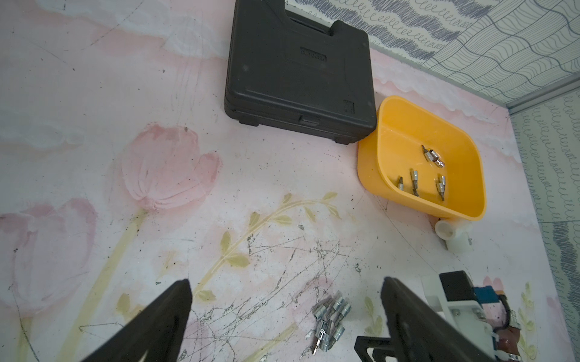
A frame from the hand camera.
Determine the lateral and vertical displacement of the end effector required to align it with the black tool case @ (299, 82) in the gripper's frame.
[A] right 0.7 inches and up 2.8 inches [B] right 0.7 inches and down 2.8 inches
[A]
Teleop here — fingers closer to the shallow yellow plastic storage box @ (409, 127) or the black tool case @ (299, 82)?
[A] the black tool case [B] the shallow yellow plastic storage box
[A]
